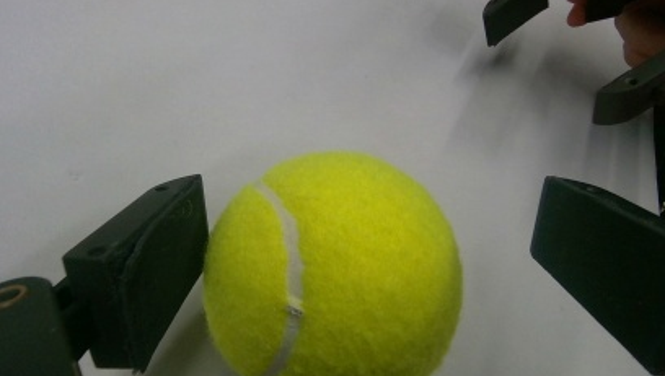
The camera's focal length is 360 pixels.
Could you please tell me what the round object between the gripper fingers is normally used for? It is normally used for playing tennis.
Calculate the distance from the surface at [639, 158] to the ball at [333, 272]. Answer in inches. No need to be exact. 10
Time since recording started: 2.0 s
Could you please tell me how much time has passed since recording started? 2.0 seconds
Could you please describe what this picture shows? A bright yellow-green tennis ball sits on a plain whitish surface between two dark gripper fingers, with other dark gripper-like parts and part of a hand visible at the upper right.
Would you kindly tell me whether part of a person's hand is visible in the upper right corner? Yes, part of a hand is visible there.
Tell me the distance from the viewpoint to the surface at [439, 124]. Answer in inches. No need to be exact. 8
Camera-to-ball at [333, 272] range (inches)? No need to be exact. 3
